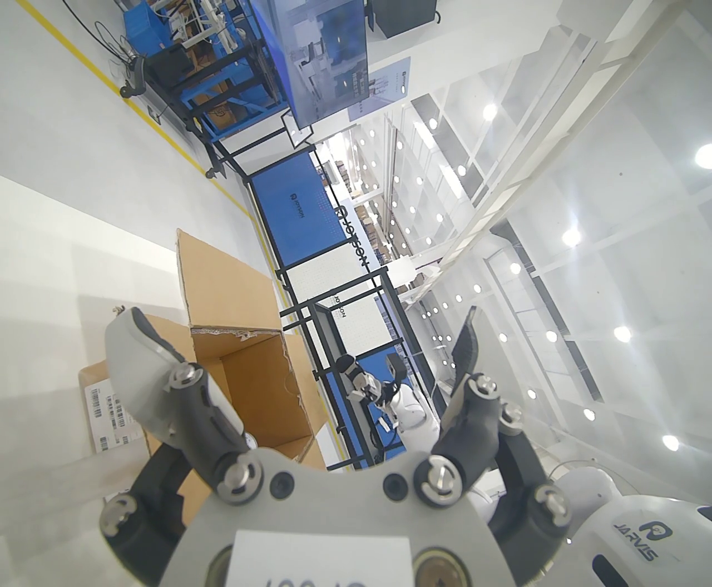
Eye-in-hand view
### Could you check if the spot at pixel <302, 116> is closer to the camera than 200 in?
Yes

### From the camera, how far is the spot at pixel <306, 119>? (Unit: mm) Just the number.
2625

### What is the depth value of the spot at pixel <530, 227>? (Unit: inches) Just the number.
185.1

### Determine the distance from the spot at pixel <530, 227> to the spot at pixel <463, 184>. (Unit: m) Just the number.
1.464

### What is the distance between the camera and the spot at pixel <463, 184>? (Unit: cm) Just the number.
501.8

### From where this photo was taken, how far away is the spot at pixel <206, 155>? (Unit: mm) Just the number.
2763

